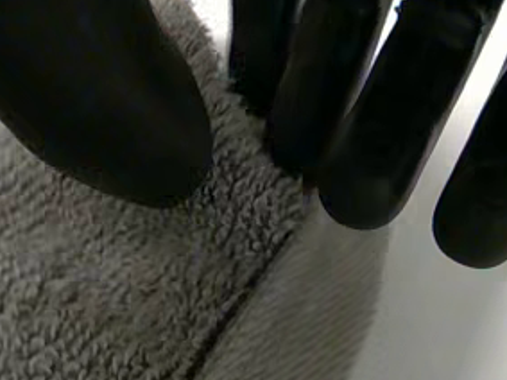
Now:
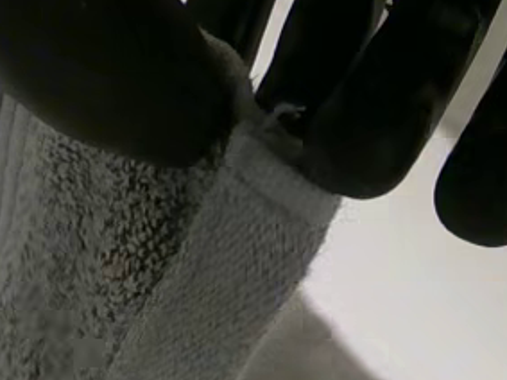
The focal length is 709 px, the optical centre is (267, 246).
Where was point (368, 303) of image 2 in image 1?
out of view
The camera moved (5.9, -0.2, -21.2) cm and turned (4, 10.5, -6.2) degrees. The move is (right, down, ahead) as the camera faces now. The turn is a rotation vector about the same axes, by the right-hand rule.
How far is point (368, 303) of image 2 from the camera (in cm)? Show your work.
Match in image 1: out of view, so can't triangulate
Depth ≈ 44.8 cm
